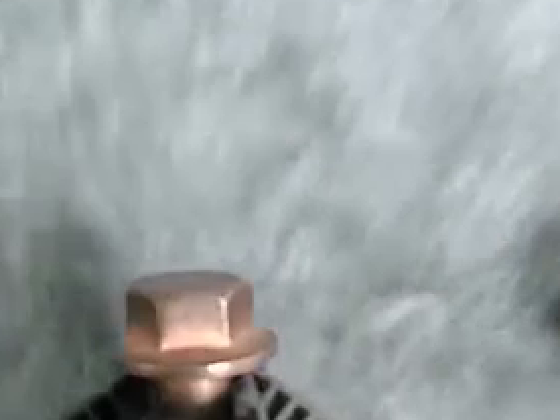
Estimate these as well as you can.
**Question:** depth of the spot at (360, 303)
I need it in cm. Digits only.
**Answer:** 14.9

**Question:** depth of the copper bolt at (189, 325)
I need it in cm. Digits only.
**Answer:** 11.3

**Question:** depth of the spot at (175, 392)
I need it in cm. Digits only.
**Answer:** 11.4

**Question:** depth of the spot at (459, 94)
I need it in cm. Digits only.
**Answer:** 16.1

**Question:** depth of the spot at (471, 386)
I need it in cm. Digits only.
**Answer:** 14.9

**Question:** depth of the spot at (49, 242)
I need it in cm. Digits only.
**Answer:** 14.3

